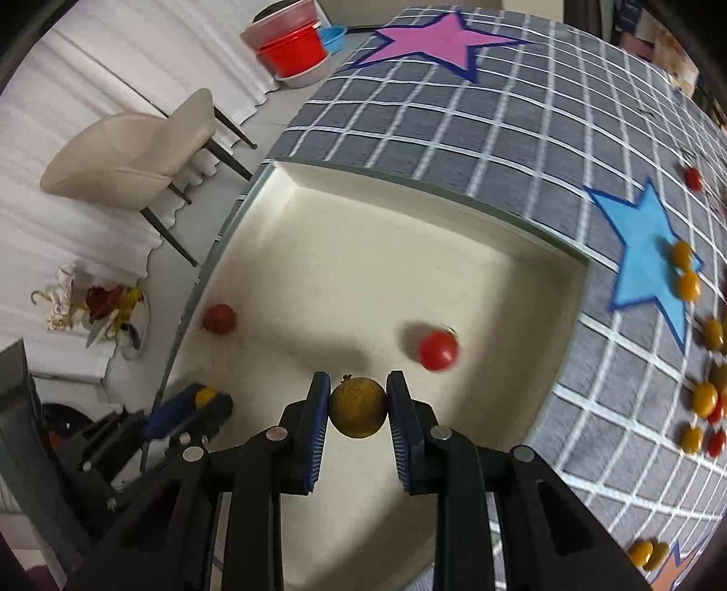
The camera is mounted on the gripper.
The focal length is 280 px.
nearest to cam (the spot at (x=334, y=512)|the checked bench at (x=453, y=127)) ... The spot at (x=334, y=512).
est. distance the spot at (x=306, y=406) to the spot at (x=371, y=304) ... 8.1 centimetres.
closest to lens, the larger speckled brownish-yellow fruit at (x=359, y=405) or the spot at (x=220, y=291) ... The larger speckled brownish-yellow fruit at (x=359, y=405).
the spot at (x=306, y=406)/the spot at (x=371, y=304) closer to camera ... The spot at (x=306, y=406).
estimated depth of the spot at (x=230, y=370) ... 18.1 centimetres.
which farther the spot at (x=331, y=246) or the spot at (x=452, y=217) ... The spot at (x=331, y=246).
Distance (the checked bench at (x=453, y=127), the larger speckled brownish-yellow fruit at (x=359, y=405)) ... 20.2 centimetres.
